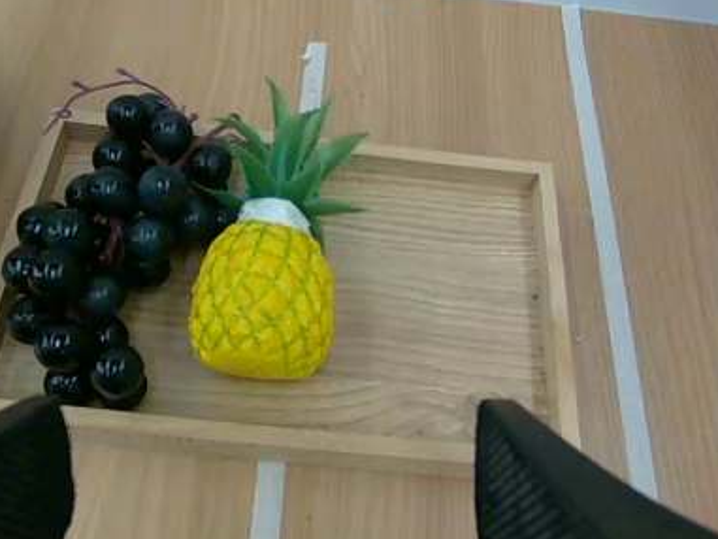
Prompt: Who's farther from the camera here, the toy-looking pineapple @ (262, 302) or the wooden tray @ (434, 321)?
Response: The wooden tray, I'd say.

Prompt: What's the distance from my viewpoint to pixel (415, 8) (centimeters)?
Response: 46.0 centimeters from the camera.

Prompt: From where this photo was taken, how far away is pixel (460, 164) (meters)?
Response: Somewhere near 0.376 meters.

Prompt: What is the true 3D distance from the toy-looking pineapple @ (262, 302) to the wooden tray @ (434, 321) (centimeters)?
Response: 9.9 centimeters

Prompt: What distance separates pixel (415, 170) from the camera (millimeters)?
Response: It's roughly 381 millimeters from the lens.

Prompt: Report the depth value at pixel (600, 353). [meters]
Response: About 0.358 meters from the camera.

